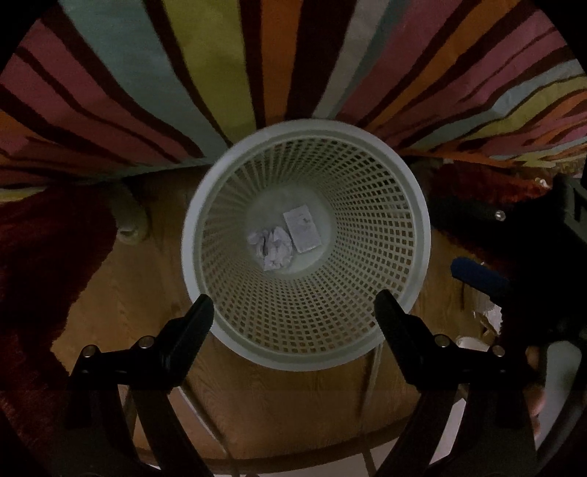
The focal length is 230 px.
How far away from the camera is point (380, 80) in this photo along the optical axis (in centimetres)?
11.2

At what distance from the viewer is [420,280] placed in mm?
227

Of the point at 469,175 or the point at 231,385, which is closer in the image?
the point at 469,175

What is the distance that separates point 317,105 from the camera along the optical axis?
150 mm

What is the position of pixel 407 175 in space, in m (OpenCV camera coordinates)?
(0.117, -0.064, 0.204)

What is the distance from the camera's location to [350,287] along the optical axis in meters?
0.323

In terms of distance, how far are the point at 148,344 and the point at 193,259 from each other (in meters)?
0.121

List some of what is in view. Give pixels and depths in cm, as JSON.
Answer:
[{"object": "wooden floor", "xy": [121, 294], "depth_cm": 38.3}, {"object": "crumpled paper ball", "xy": [272, 248], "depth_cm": 38.0}, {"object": "striped bedspread", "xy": [206, 73], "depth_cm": 9.1}, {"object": "flat printed paper slip", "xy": [303, 229], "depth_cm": 40.2}, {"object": "white lattice wastebasket", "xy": [411, 206], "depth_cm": 22.1}]

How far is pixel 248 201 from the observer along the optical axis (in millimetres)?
361

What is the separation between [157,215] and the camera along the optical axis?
0.381m

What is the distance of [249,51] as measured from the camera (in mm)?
81

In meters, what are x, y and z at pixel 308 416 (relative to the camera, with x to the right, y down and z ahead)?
(0.046, 0.535, 0.523)

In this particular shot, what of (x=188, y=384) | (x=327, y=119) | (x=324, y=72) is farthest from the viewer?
(x=188, y=384)

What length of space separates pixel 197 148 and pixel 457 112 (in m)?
0.266

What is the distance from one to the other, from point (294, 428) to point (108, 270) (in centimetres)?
68.5

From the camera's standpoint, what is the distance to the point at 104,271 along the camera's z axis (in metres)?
0.367

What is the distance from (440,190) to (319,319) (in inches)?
10.38

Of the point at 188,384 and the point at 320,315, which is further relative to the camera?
the point at 188,384
